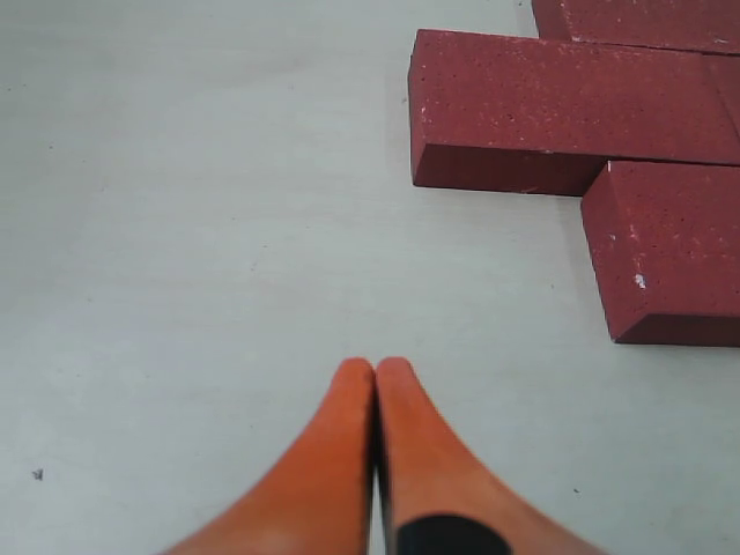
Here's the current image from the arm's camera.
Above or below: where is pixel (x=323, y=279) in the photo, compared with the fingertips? above
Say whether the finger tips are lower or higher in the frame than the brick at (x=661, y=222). lower
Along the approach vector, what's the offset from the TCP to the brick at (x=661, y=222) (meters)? 0.260
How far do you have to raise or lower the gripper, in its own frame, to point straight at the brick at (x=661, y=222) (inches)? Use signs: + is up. -1.7
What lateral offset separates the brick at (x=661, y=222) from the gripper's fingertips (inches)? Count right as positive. 7.5
